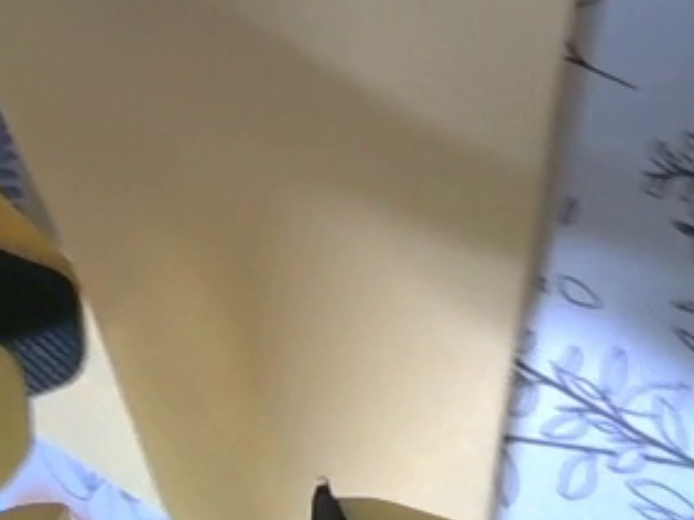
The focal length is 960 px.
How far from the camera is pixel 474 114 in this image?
12.0 centimetres

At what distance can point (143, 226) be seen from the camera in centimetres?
15.7

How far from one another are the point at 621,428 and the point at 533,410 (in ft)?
0.04

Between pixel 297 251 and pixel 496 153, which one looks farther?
pixel 297 251

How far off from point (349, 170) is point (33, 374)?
51mm

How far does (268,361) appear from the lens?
15.0 cm

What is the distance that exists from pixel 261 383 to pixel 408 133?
0.05 metres

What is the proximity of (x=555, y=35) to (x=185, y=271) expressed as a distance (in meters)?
0.07

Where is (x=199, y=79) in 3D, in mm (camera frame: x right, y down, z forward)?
(-22, -27, 142)

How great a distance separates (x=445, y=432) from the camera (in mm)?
136

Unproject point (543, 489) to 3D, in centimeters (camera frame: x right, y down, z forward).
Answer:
(2.4, 2.9, 13.0)

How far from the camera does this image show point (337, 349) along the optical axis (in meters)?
0.14

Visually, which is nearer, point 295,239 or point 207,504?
point 295,239

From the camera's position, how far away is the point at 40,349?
12.4 cm

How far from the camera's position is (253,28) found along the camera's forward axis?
0.13 m

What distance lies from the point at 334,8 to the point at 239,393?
64 mm

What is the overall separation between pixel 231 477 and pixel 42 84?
7.5 centimetres

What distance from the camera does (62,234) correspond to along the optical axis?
17.0 cm

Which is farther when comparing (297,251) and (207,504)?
(207,504)

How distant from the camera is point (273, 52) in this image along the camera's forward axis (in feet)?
0.44

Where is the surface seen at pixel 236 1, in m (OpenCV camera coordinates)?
(-0.016, -0.037, 0.134)

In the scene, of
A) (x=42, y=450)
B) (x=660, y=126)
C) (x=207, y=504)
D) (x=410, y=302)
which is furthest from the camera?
(x=42, y=450)

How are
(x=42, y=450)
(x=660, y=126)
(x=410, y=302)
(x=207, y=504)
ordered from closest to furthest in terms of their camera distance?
1. (x=660, y=126)
2. (x=410, y=302)
3. (x=207, y=504)
4. (x=42, y=450)
